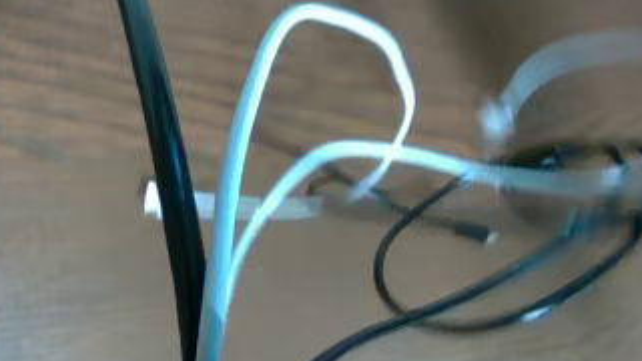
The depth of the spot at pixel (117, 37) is 34 cm.
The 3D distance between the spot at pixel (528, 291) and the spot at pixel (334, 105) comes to 27 cm.
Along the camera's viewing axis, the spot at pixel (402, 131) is 50 cm out.
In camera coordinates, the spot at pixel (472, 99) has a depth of 55 cm.
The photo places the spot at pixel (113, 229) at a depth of 34 cm.
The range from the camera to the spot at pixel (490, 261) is 57 cm.
